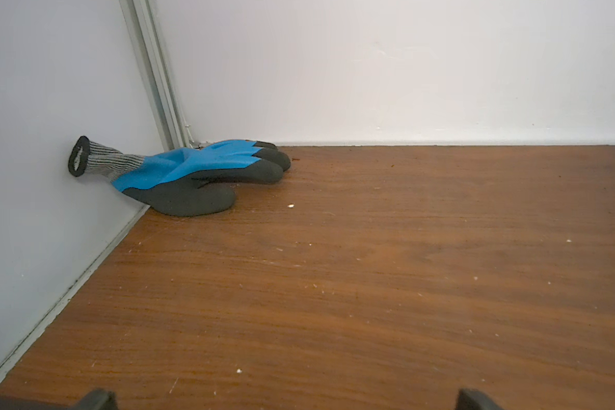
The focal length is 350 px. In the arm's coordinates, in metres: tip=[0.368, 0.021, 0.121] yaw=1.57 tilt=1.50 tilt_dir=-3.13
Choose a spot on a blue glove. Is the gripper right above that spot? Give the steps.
Blue glove: pixel (202, 178)
Going straight down, the gripper lands: below the picture
Error right in the picture ≈ -0.096 m
Error up in the picture ≈ 0.294 m
Picture right, in the arm's axes = (cos(yaw), sin(yaw)) = (cos(1.57), sin(1.57)) = (0.001, 1.000)
Picture up, in the arm's axes = (-sin(yaw), cos(yaw)) = (-1.000, 0.001)
Move = error right · picture right + error up · picture up = -0.096 · (0.001, 1.000) + 0.294 · (-1.000, 0.001) = (-0.294, -0.096) m
Target = tip + move = (0.368, 0.021) + (-0.294, -0.096) = (0.074, -0.075) m
Length of the move = √((-0.294)² + (-0.096)²) = 0.309 m
Lined up (within 0.02 m)? 0.309 ≥ 0.02, so no
